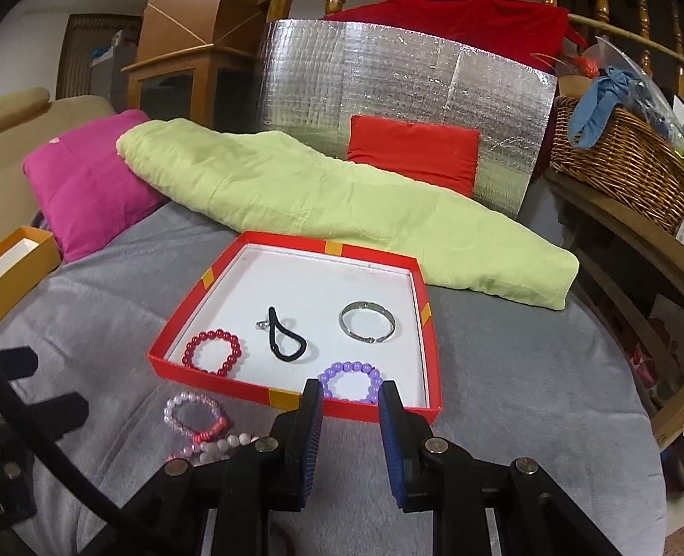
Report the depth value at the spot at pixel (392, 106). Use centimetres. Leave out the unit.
86.6

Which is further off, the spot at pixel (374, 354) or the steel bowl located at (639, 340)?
not visible

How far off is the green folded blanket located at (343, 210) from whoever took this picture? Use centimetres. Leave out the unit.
46.0

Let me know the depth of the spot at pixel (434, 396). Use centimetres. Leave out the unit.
24.2

